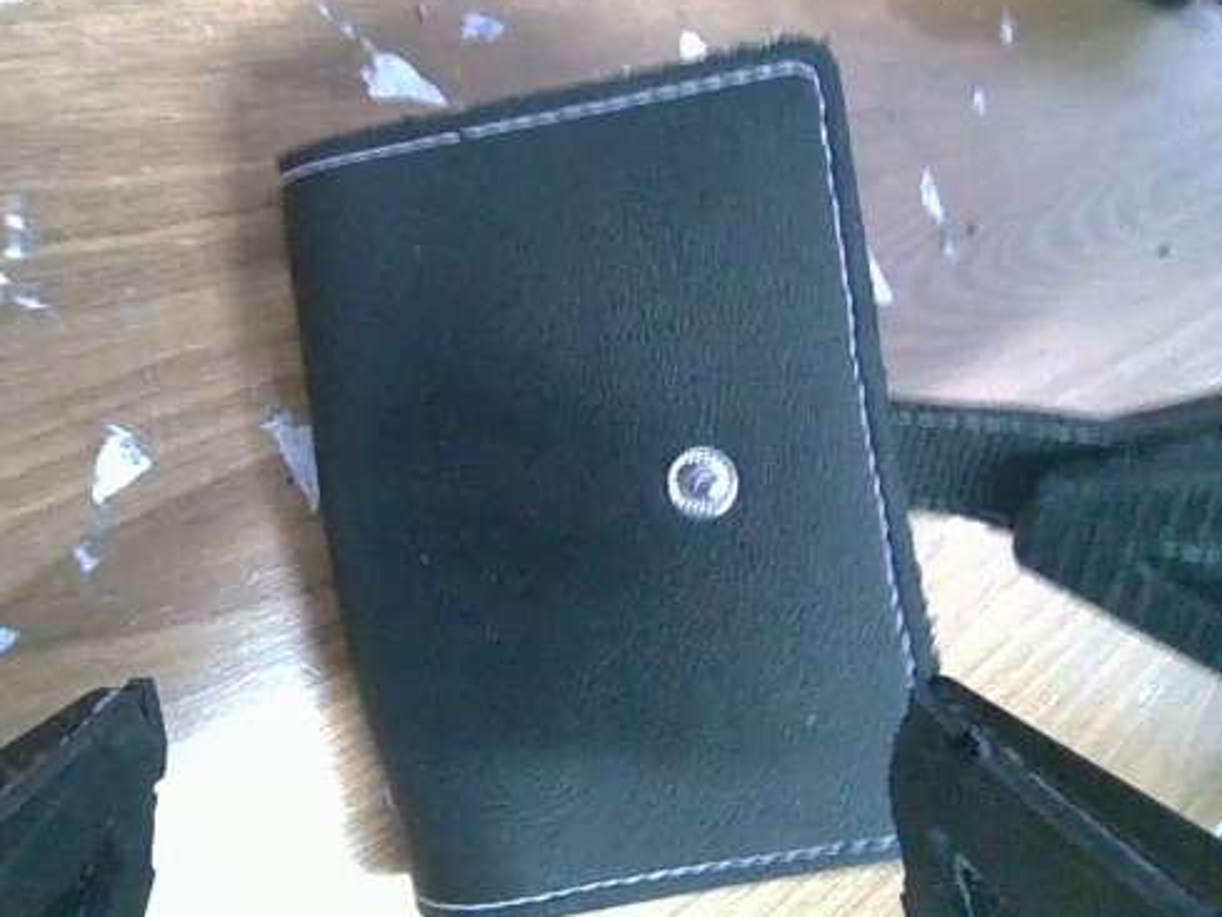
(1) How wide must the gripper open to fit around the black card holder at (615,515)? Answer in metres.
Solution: 0.072
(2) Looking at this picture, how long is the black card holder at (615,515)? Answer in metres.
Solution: 0.101
